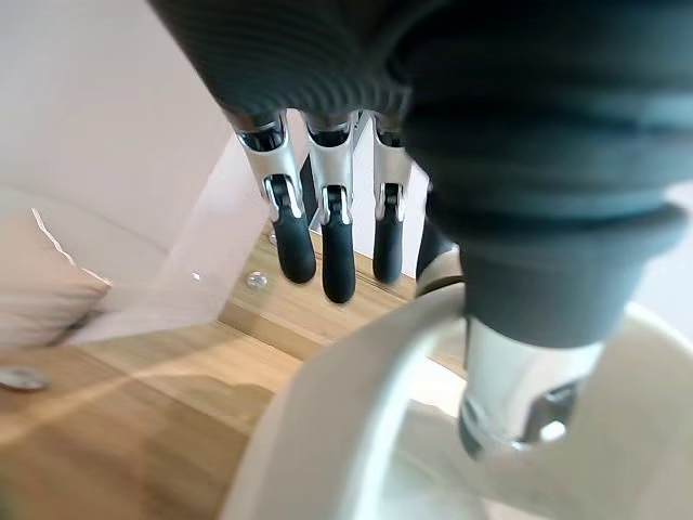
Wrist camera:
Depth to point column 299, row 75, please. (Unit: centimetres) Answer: 6.5 centimetres
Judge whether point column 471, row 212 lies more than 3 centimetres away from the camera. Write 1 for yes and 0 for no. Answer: 1
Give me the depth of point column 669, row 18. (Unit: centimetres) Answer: 3.4 centimetres
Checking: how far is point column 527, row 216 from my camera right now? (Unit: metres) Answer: 0.044 metres
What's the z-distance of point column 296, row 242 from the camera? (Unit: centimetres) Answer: 15.4 centimetres
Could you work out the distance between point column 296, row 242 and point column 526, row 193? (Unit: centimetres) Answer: 12.3 centimetres
